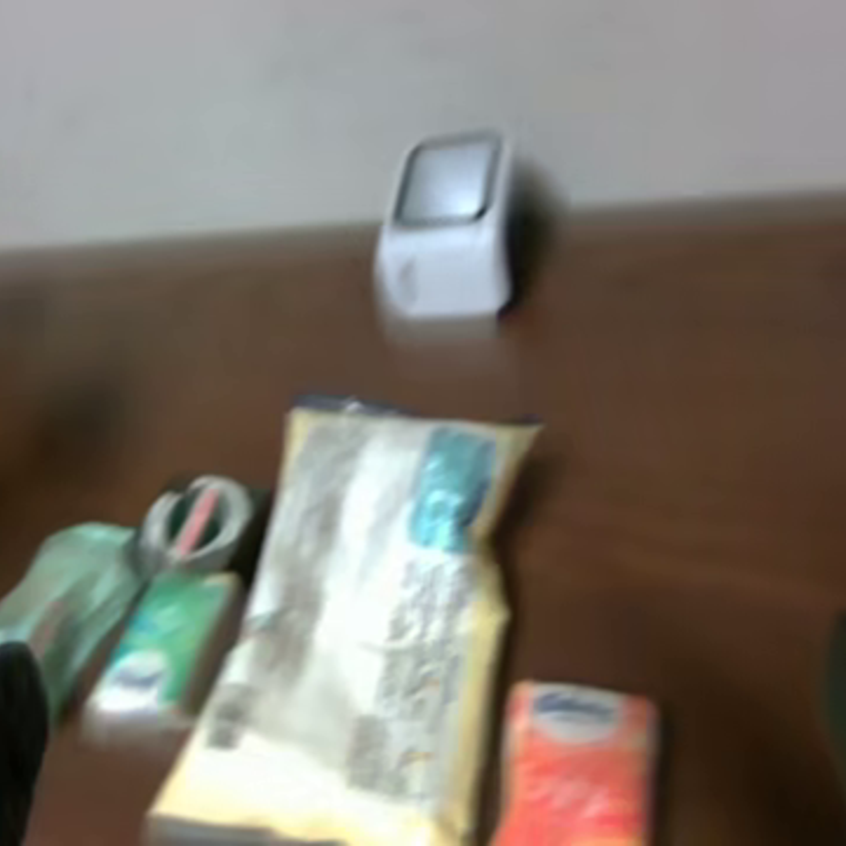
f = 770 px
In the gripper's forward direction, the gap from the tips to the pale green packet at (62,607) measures 25.1 centimetres.
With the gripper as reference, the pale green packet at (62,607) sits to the left.
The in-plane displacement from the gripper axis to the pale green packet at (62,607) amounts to 18.8 centimetres left and 18.6 centimetres down.
